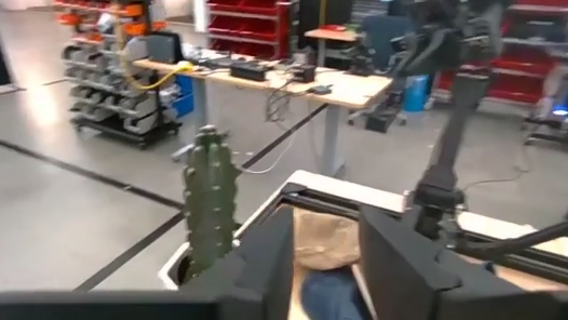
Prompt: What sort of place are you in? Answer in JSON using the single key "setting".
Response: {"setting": "indoor workshop or warehouse"}

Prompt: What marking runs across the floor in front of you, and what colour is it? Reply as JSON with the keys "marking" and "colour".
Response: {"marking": "lines", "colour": "black"}

Prompt: I need to know which is nearer the camera, the wooden desk seen at (271,79) or point (307,234).
Response: Point (307,234).

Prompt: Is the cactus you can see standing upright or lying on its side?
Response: The cactus is standing upright.

Prompt: distance from camera to the wheeled rack seen at (121,74)?
Response: 2.98 m.

Prompt: distance from the wheeled rack seen at (121,74) to the wooden desk seen at (271,79)?
Response: 1.42 m.

